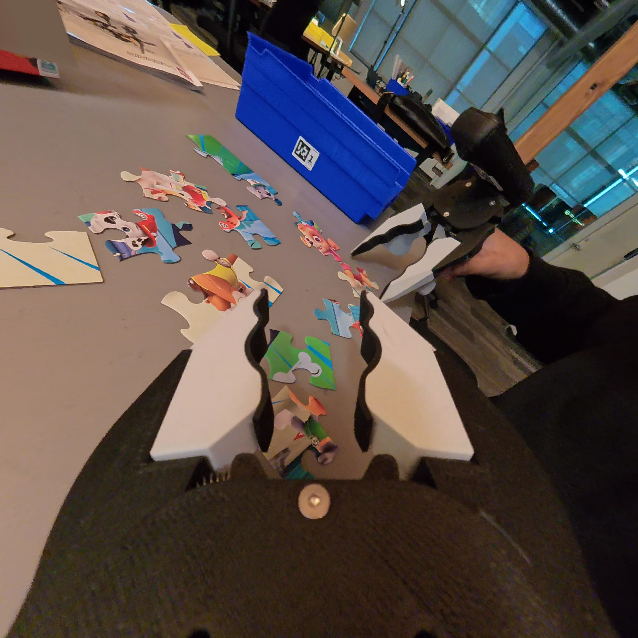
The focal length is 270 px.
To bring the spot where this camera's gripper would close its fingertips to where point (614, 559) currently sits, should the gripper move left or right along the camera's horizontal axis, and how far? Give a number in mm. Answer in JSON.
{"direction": "right", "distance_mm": 169}

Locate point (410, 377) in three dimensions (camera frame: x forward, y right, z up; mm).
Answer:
(82, 28, -18)

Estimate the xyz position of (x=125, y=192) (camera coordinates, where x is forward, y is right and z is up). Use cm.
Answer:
(22.1, -15.9, 10.4)

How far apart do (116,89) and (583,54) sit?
20.923ft

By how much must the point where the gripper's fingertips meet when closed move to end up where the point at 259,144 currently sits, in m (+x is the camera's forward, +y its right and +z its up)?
(0.274, -0.095, 0.264)

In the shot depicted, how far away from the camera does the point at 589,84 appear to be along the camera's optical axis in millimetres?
1836

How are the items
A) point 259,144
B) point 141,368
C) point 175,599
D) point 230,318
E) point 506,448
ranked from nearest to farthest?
point 175,599 < point 506,448 < point 230,318 < point 141,368 < point 259,144

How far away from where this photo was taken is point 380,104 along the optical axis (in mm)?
1336

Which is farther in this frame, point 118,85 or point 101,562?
point 118,85

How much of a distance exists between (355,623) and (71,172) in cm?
29.6

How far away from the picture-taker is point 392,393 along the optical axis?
0.252ft

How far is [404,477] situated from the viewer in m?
0.068

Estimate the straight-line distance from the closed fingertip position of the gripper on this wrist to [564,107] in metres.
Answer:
2.937

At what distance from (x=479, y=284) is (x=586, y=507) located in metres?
0.253

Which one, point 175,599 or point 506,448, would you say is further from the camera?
point 506,448

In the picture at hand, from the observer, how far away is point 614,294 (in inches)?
86.49

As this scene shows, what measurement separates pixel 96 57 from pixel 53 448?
1.454ft

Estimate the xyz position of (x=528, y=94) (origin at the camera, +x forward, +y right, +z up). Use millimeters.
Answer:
(4637, 3635, 3889)

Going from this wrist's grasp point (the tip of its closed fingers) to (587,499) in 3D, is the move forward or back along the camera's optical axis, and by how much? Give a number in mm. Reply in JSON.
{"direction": "forward", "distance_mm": 20}

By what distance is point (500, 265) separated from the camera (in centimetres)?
31.2

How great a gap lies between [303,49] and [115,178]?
13.263ft

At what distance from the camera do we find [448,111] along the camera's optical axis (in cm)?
212.3

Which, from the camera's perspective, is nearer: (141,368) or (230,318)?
(230,318)

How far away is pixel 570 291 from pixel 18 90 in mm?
583

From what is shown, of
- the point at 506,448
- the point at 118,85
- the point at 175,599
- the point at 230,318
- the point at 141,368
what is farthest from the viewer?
the point at 118,85

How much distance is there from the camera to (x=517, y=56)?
4.849 m

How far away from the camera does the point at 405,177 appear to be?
548 mm
